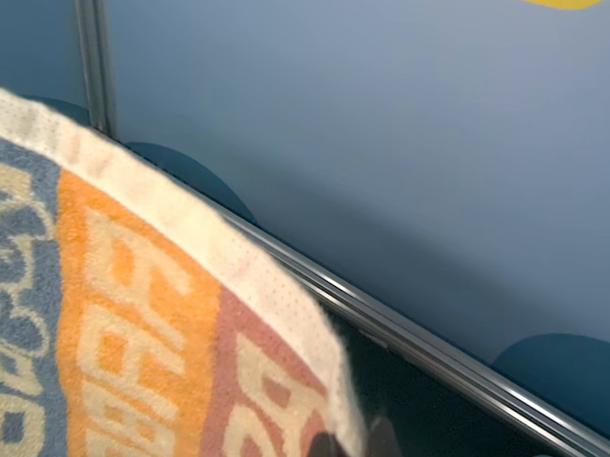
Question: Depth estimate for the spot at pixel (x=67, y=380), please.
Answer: 16.6 cm

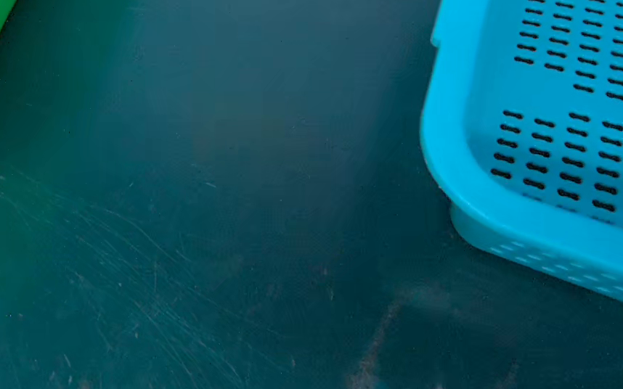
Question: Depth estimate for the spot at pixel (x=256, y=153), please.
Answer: 29.0 cm

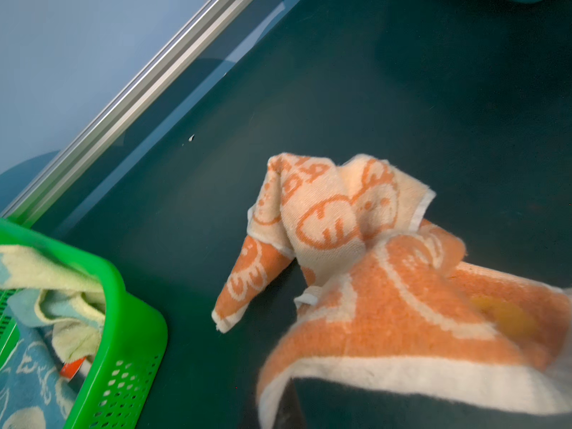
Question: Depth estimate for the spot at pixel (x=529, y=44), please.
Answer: 24.5 cm

